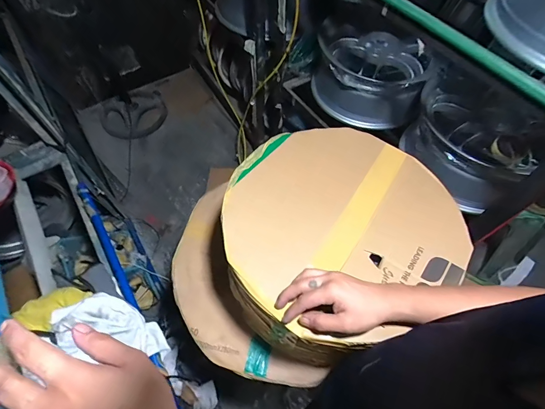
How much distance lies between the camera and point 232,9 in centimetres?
144.4

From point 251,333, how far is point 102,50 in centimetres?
189.6

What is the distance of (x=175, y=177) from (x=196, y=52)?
1.01m

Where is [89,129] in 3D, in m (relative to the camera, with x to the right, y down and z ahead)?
(-1.234, -0.508, 2.118)

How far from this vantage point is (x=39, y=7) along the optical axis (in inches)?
66.05

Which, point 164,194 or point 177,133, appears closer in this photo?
point 164,194

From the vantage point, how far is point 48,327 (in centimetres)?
75.4

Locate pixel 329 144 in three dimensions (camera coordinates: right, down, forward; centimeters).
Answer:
(12.5, -13.2, 69.1)

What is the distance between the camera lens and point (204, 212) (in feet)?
2.69

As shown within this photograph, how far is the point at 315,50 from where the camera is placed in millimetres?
1232

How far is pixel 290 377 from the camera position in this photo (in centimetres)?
66.6

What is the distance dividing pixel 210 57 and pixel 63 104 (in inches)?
37.26

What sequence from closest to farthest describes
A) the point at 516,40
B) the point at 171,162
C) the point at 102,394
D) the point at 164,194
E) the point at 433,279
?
1. the point at 102,394
2. the point at 433,279
3. the point at 516,40
4. the point at 164,194
5. the point at 171,162

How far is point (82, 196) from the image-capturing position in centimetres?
105.3

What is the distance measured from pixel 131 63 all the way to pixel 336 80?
1.95 m

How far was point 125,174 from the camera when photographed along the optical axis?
78.13 inches

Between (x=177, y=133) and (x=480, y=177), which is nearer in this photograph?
(x=480, y=177)

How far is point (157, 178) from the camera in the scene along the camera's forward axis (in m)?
2.01

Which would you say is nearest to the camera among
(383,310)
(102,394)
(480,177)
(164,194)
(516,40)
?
(102,394)

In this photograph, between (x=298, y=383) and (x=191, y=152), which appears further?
(x=191, y=152)

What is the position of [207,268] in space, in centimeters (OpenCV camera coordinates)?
(-15.9, 15.6, 77.1)

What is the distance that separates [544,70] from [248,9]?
1070mm

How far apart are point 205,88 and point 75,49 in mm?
841
